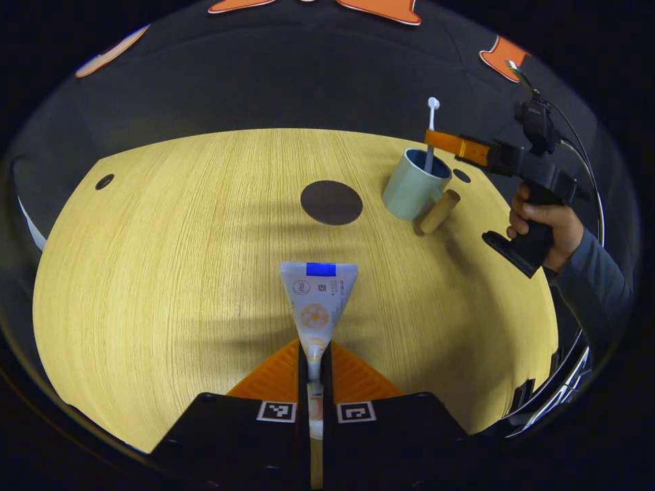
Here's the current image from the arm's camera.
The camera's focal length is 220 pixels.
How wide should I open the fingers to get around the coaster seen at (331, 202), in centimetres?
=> Roughly 11.1 centimetres.
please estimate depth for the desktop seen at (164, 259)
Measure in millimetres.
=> The depth is 278 millimetres.
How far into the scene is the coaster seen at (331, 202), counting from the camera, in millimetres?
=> Looks like 372 millimetres.
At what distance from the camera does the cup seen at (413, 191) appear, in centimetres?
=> Around 31.5 centimetres.
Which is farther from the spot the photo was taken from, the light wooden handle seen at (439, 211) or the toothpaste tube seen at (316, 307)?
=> The light wooden handle is further.
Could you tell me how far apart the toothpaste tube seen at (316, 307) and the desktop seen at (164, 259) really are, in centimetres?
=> Around 27.6 centimetres, point to point.
